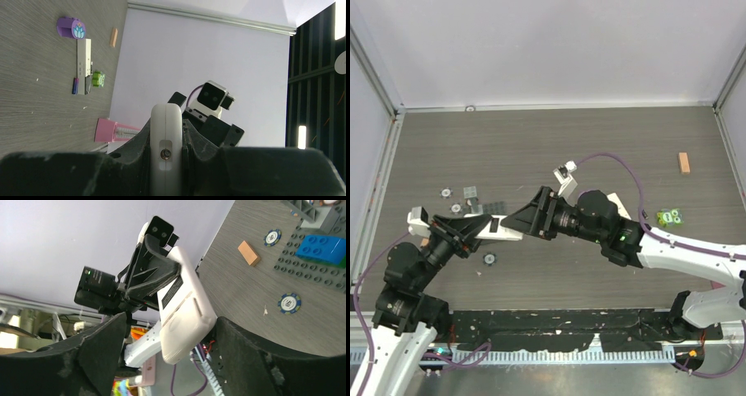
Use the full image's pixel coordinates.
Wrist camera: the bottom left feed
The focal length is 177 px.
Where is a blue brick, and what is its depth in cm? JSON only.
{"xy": [320, 249], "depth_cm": 25.3}
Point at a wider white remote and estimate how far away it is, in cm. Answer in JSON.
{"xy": [183, 302], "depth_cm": 15.1}
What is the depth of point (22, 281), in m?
0.590
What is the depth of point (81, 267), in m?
0.614
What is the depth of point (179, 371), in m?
0.594
